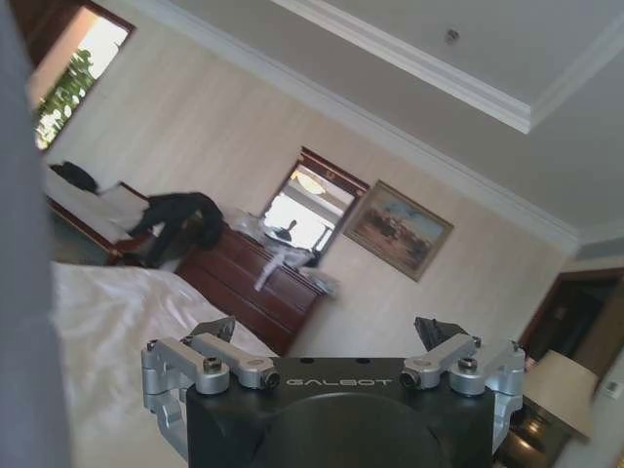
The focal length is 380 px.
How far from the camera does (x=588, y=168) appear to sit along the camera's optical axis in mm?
2484

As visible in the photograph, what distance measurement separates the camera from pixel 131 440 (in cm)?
60.1

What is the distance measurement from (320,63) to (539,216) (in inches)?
94.18

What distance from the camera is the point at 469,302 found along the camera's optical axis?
337.3 centimetres

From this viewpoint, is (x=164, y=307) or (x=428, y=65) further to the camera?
(x=428, y=65)

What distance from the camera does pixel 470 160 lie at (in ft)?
10.94

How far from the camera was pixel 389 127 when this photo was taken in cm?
364.0

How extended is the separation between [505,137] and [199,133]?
2.82 metres

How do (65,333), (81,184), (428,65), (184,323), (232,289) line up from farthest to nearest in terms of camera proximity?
(81,184) → (232,289) → (428,65) → (184,323) → (65,333)

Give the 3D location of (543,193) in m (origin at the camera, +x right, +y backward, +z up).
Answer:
(1.938, -3.112, 0.358)

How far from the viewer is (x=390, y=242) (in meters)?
3.52

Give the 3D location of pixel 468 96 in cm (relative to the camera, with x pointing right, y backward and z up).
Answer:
(110.3, -260.4, 97.0)

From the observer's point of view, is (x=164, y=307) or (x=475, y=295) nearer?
(x=164, y=307)

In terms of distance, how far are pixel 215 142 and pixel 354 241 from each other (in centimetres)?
172.2

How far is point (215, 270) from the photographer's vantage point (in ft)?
10.42

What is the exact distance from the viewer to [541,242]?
337.2 cm

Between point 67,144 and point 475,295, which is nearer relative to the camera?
point 475,295

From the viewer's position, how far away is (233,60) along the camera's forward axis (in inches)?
157.11

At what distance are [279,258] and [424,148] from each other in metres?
1.74

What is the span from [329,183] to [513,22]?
1960mm

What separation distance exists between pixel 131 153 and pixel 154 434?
3874 millimetres

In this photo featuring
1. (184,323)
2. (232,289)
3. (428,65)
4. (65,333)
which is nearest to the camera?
(65,333)

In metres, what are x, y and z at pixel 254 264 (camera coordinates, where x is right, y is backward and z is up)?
(-0.434, -3.140, -0.228)
